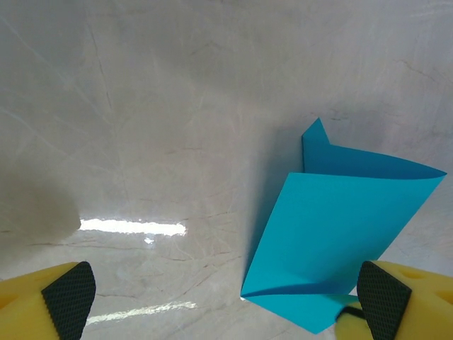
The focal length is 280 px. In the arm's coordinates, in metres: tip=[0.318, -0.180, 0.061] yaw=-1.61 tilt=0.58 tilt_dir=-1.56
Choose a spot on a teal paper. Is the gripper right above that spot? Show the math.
Teal paper: pixel (345, 229)
Where the gripper would land: (171, 216)
Error right in the image ≈ 0.089 m
Error up in the image ≈ -0.026 m
Image right, in the arm's axes = (cos(yaw), sin(yaw)) = (cos(-1.61), sin(-1.61)) = (-0.039, -0.999)
Image up, in the arm's axes = (-sin(yaw), cos(yaw)) = (0.999, -0.039)
Move = error right × image right + error up × image up = 0.089 × (-0.039, -0.999) + (-0.026) × (0.999, -0.039) = (-0.029, -0.088) m
Goal = tip + move = (0.318, -0.180) + (-0.029, -0.088) = (0.289, -0.268) m
Length of the move = √((-0.029)² + (-0.088)²) = 0.093 m
Lined up (within 0.02 m)? 0.093 ≥ 0.02, so no
